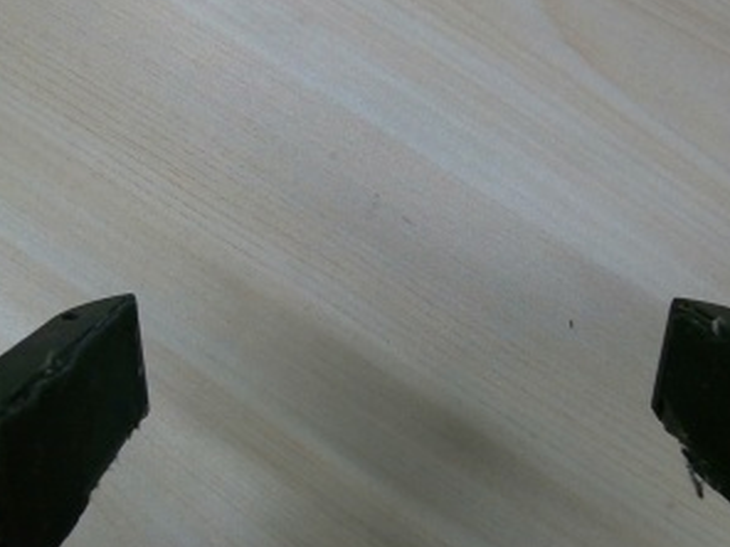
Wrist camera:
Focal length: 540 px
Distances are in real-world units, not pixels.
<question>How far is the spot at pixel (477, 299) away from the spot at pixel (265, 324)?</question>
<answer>Straight line: 56 mm.</answer>
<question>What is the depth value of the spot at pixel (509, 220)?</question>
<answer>Looks like 146 mm.</answer>
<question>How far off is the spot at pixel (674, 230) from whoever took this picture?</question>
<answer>Depth: 149 mm.</answer>
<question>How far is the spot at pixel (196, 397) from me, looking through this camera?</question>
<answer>134 mm from the camera.</answer>
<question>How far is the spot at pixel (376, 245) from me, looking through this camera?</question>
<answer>The depth is 143 mm.</answer>
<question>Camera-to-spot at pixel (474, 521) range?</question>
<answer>133 mm or so.</answer>
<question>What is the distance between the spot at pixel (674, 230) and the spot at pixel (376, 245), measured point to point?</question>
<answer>That's roughly 82 mm.</answer>
